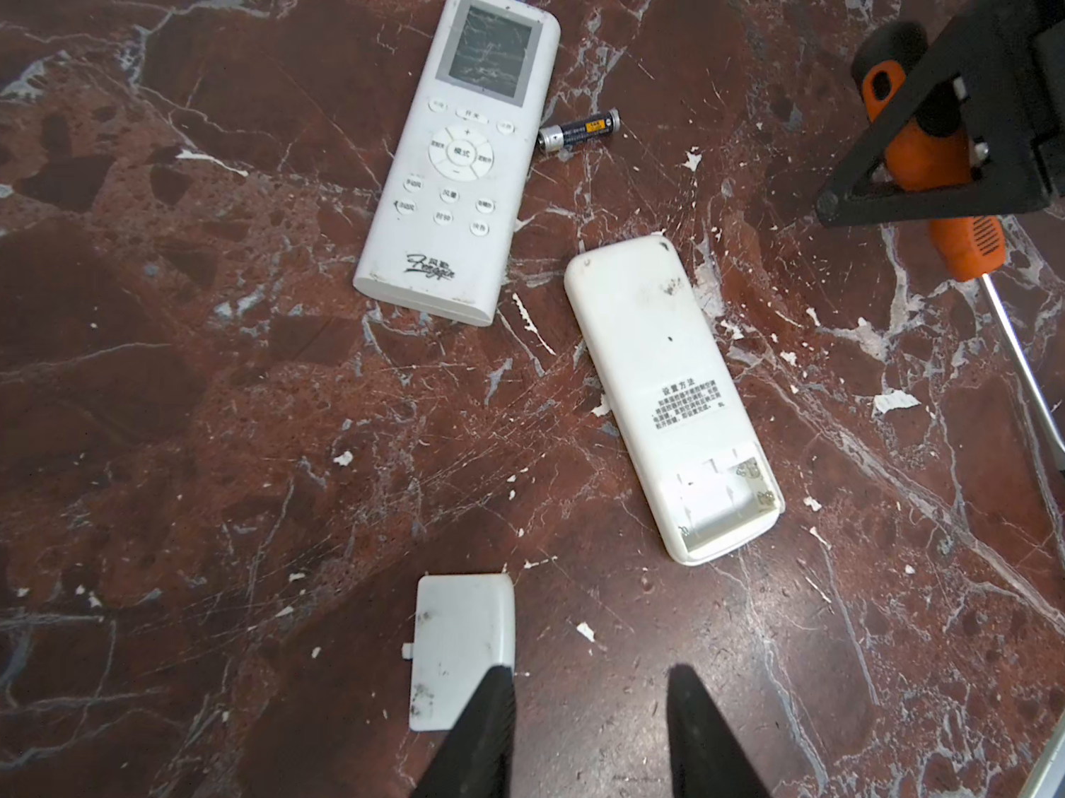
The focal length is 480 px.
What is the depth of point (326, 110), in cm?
21.7
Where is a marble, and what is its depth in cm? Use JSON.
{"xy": [158, 358], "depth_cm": 17.9}
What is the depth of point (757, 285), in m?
0.245
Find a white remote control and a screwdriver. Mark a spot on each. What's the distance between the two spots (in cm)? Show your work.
White remote control: pixel (436, 249), depth ≈ 19.4 cm
Screwdriver: pixel (927, 160), depth ≈ 19.3 cm
Gap in the image plane ≈ 20.2 cm
Depth gap = 19.4 - 19.3 = 0.1 cm
Straight-line distance = √(gap in the image plane² + depth gap²) = √(20.2² + 0.1²) = 20.2 cm
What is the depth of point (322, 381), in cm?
19.0
